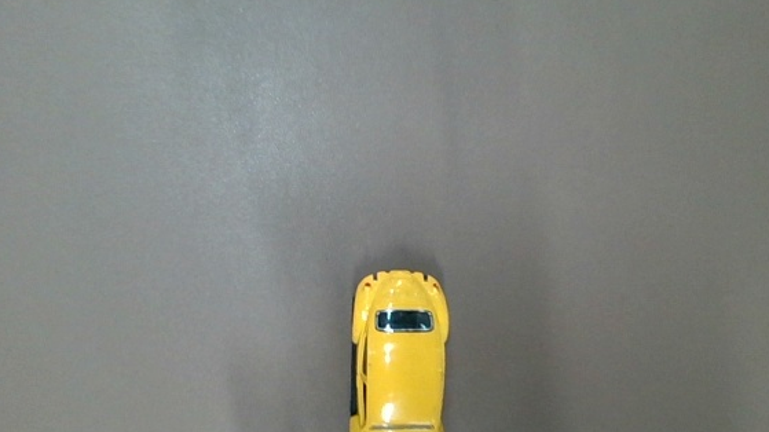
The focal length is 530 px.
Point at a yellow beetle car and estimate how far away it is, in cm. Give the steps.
Pixel: (399, 306)
Endpoints: (353, 375), (444, 377)
Size in pixels = √((444 − 353)² + (377 − 375)²) = 91 px
True size ≈ 4.4 cm
Depth = focal length × true size ÷ size in pixels = 530 × 4.4 ÷ 91 = 25.6 cm
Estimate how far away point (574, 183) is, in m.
0.276
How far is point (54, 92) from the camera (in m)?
0.255
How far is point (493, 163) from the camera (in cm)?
27.3
